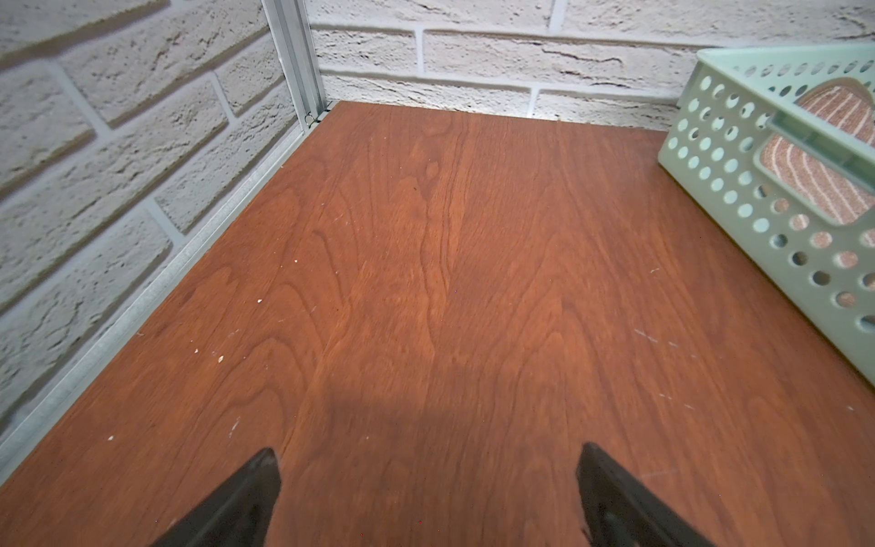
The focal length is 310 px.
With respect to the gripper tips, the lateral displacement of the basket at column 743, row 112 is 23 centimeters to the right.
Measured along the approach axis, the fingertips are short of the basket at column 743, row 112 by 19 centimeters.
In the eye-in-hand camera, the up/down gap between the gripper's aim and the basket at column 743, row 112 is 9 centimeters up.
